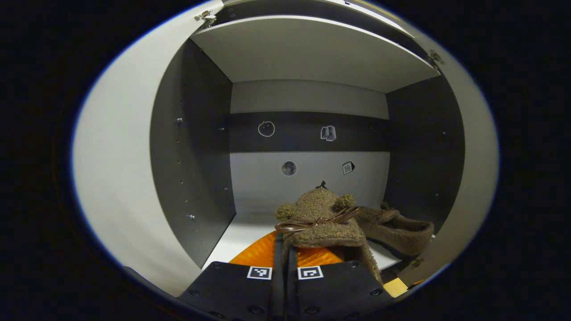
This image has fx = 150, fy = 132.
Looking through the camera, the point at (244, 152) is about thirty-seven centimetres away.
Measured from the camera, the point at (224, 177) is thirty-three centimetres away.
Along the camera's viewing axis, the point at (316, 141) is thirty-seven centimetres out.
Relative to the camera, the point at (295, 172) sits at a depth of thirty-eight centimetres.
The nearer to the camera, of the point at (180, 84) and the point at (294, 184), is the point at (180, 84).
